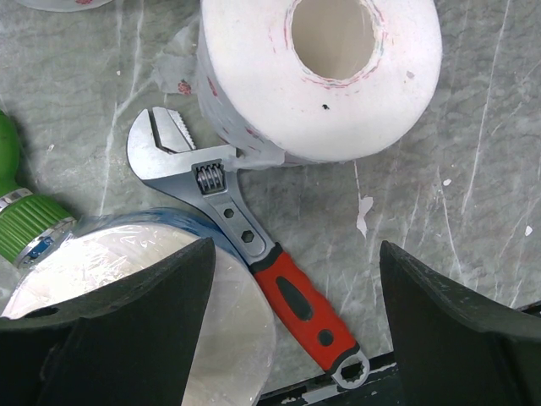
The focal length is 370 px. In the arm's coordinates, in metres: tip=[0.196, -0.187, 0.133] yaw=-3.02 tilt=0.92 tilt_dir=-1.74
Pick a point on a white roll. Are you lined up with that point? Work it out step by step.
White roll: at (318, 68)
Where the gripper would land if lowered straight down: (246, 226)
Error right in the image ≈ 0.013 m
Error up in the image ≈ 0.078 m
Image right, in the arm's axes = (cos(yaw), sin(yaw)) = (cos(-3.02), sin(-3.02)) = (-0.993, -0.121)
Image up, in the arm's axes = (-sin(yaw), cos(yaw)) = (0.121, -0.993)
Move = error right × image right + error up × image up = 0.013 × (-0.993, -0.121) + 0.078 × (0.121, -0.993) = (-0.003, -0.079) m
New position = tip + move = (0.196, -0.187) + (-0.003, -0.079) = (0.193, -0.266) m
Distance to move = √((-0.003)² + (-0.079)²) = 0.079 m
Lined up (within 0.02 m)? 0.079 ≥ 0.02, so no
